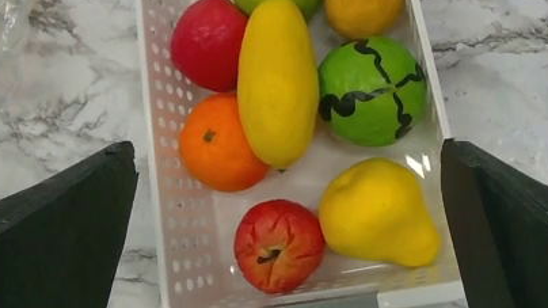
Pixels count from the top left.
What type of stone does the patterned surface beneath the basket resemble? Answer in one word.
Marble

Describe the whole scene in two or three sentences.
A white plastic basket with perforated sides holds an assortment of colorful fruits, including red, orange, yellow and green ones. It sits on a white and grey veined surface. Two dark gripper fingers reach in from the left and right edges of the view.

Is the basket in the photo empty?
No, the basket is holding several items.

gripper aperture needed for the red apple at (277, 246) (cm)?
approximately 6.3 cm

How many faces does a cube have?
A cube has six faces.

